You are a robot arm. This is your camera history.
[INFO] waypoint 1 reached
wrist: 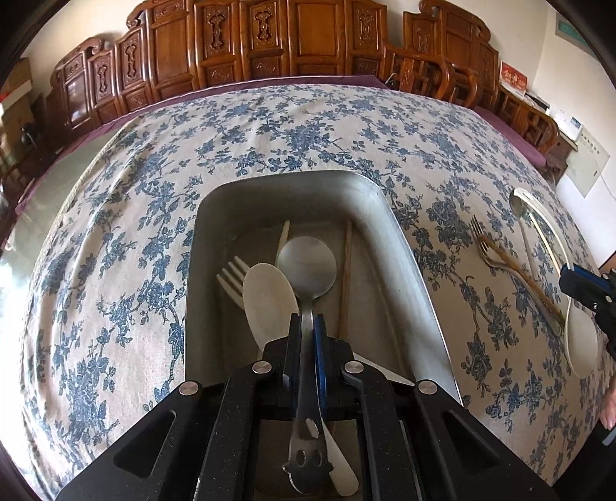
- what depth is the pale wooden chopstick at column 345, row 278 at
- Close to 17.2 cm.
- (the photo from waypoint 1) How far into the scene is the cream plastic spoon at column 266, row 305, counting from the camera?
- 13.6 cm from the camera.
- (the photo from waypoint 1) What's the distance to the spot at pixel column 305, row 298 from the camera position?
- The spot at pixel column 305, row 298 sits about 15.1 cm away.
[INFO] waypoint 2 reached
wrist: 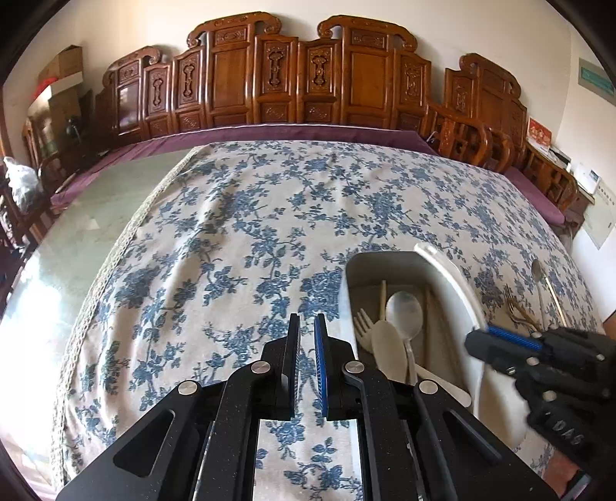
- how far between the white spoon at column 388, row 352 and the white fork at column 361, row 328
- 3.3 cm
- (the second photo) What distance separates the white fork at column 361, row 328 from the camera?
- Close to 19.7 cm.
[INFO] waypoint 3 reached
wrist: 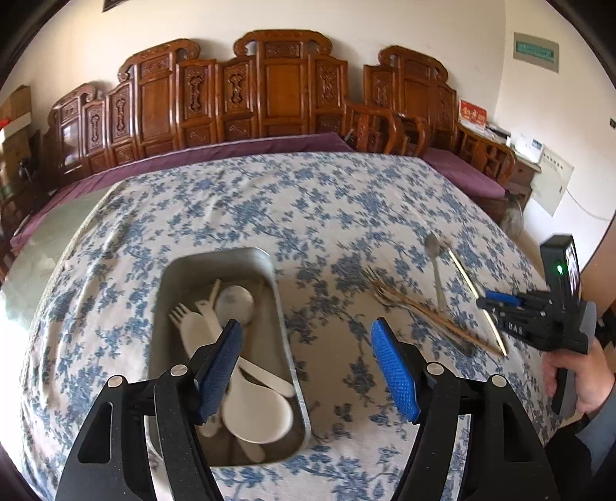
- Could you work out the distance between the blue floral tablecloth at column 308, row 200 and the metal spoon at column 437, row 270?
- They're about 25.7 cm apart.
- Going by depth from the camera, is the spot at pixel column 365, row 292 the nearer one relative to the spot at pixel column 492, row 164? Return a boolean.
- True
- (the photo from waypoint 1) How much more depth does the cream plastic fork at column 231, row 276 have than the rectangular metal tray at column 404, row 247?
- I'd say 2.3 cm.
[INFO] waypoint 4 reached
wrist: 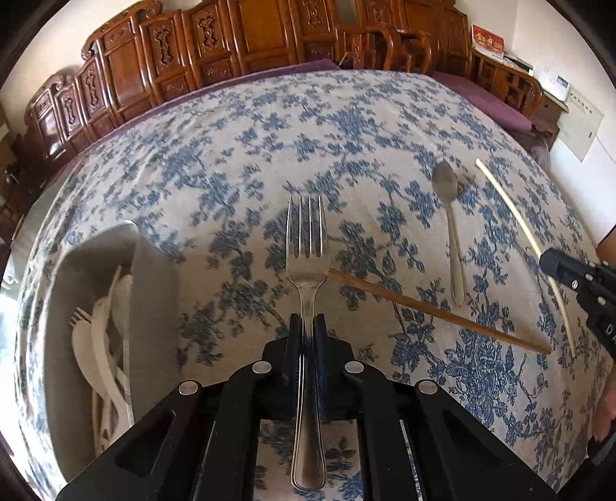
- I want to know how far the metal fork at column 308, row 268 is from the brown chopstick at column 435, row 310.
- Straight line: 9.2 cm.
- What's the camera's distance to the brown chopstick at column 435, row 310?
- Around 14.3 cm.
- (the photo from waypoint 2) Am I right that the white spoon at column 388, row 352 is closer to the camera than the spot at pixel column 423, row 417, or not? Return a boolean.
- False
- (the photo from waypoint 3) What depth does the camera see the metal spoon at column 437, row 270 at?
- Looks like 31.7 cm.
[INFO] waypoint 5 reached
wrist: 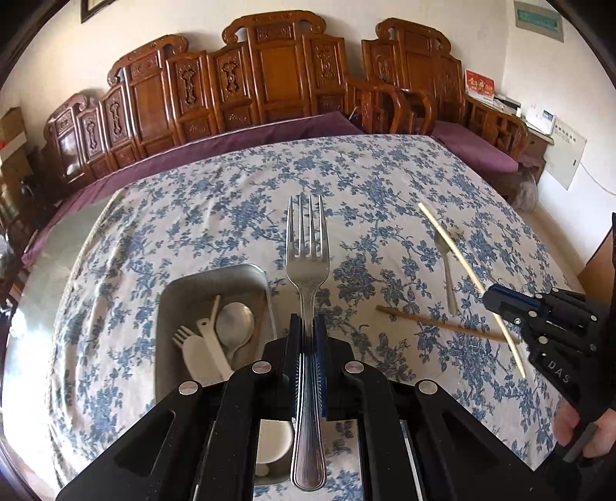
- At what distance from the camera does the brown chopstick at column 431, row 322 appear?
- I'd estimate 24.1 cm.
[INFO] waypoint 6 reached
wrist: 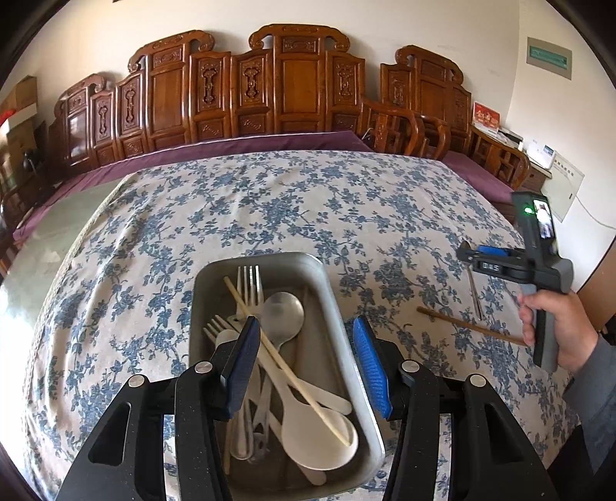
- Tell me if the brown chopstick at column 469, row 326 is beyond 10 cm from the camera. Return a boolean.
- True
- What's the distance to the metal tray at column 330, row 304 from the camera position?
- Roughly 20.3 cm.
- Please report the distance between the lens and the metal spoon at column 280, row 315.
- Looks like 22.0 cm.
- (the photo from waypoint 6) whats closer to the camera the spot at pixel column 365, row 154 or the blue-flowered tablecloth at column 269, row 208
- The blue-flowered tablecloth at column 269, row 208 is in front.
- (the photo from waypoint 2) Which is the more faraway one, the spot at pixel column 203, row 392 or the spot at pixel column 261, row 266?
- The spot at pixel column 261, row 266 lies farther out.
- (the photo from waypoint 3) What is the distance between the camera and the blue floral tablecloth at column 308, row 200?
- About 43.1 cm from the camera.
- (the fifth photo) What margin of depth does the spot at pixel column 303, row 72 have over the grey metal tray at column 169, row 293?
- The spot at pixel column 303, row 72 is 67.8 cm farther back.
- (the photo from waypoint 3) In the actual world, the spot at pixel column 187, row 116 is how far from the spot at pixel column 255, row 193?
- Best guess: 96.8 cm.
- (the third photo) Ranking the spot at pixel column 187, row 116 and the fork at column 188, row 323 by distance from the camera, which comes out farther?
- The spot at pixel column 187, row 116 is the farther one.
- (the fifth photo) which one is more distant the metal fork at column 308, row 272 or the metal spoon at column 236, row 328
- That would be the metal spoon.
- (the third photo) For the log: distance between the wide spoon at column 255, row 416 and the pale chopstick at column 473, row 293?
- Somewhere around 32.2 cm.
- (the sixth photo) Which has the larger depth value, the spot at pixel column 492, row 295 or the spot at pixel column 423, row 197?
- The spot at pixel column 423, row 197.
